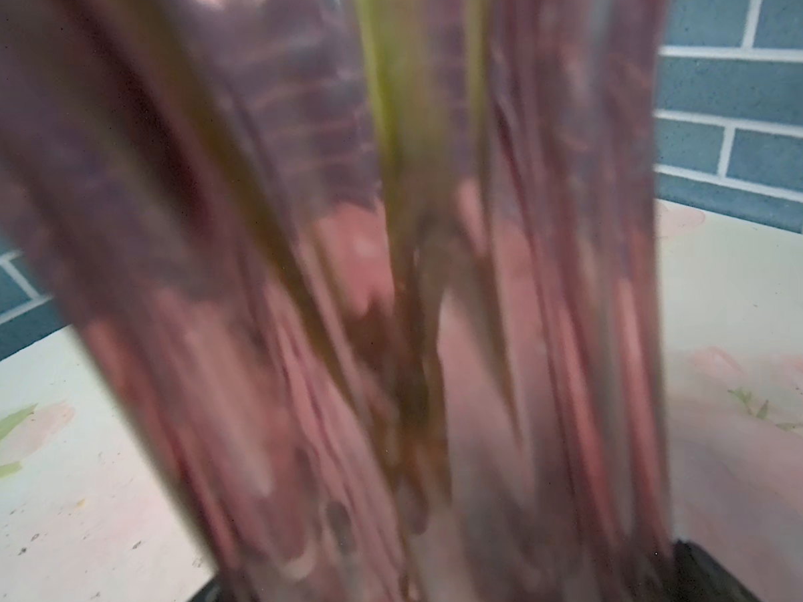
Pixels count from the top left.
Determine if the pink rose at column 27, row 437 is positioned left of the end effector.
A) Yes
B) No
A) Yes
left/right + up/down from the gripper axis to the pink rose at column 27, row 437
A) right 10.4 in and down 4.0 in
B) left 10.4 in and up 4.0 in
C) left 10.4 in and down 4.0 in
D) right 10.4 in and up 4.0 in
C) left 10.4 in and down 4.0 in
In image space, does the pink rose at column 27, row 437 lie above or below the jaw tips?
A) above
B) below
A) above
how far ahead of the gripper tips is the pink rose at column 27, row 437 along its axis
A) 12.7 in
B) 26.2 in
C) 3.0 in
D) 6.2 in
D) 6.2 in
